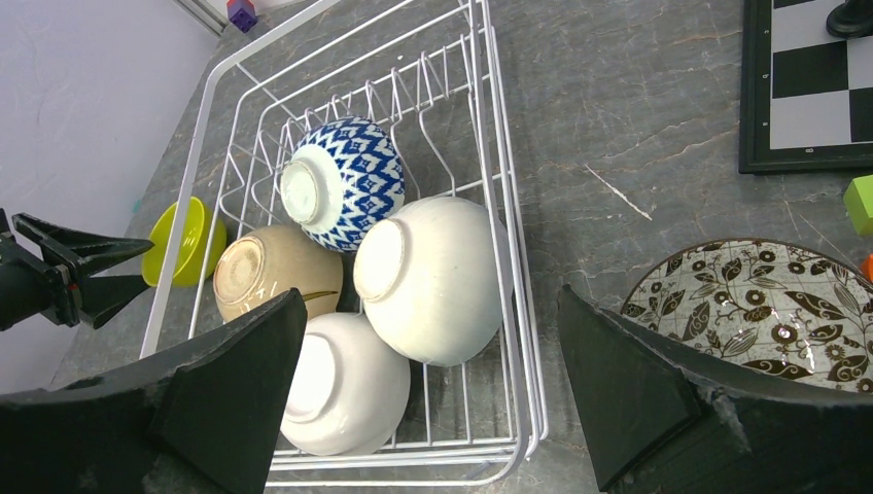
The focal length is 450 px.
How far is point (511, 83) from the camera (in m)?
0.412
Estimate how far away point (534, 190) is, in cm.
35.8
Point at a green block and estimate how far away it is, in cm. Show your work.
Position in the image: (859, 195)
Edge pixels: (858, 177), (858, 233)
Apparent span = 233 - 177 = 56 px
Actual span ≈ 3.1 cm
Distance from the camera = focal length · actual span / apparent span = 450 · 3.1 / 56 = 24.9 cm
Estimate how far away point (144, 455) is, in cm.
6.7
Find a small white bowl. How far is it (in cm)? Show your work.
Position in the image: (425, 262)
Edge pixels: (413, 202), (441, 365)
Apparent span = √((441 - 413)² + (365 - 202)²) = 165 px
Actual span ≈ 10.5 cm
Distance from the camera = focal length · actual span / apparent span = 450 · 10.5 / 165 = 28.6 cm
